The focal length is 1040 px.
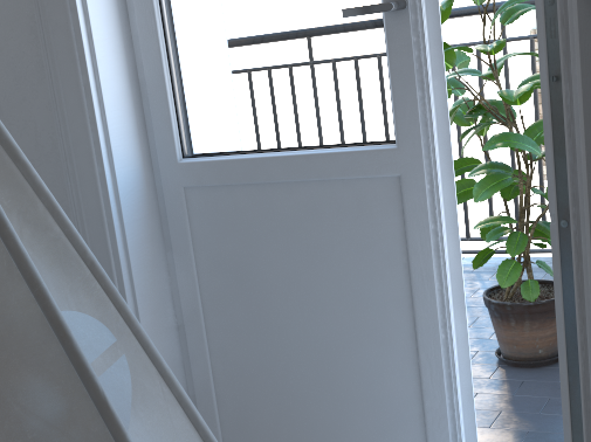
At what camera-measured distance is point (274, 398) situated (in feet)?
7.49

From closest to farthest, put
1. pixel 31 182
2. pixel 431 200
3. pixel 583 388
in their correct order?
pixel 583 388 < pixel 31 182 < pixel 431 200

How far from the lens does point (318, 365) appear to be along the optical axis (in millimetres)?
2214

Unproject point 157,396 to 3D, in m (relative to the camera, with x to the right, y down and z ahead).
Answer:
(-0.23, 0.30, 1.73)

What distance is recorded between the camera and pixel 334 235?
2127 millimetres

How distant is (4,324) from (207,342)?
903mm

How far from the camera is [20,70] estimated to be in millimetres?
2223

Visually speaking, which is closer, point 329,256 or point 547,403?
point 329,256

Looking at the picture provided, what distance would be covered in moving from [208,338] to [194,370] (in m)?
0.09

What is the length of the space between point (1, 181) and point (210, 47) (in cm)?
70

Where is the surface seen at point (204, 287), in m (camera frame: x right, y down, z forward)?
(-0.20, 0.15, 2.30)

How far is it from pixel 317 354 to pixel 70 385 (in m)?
0.83

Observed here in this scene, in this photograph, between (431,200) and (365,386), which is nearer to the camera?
(431,200)

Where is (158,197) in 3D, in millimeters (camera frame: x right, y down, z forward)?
(-304, -53, 2297)

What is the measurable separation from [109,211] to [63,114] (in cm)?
22

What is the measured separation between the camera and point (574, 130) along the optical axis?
1.32m

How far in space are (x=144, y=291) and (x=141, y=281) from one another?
3cm

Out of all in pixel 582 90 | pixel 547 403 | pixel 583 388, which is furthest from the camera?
pixel 547 403

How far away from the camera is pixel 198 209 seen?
88.9 inches

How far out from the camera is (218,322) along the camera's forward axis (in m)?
2.30

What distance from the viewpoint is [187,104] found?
2.22 metres

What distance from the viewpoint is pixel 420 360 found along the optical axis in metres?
2.10

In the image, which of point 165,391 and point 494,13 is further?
point 494,13
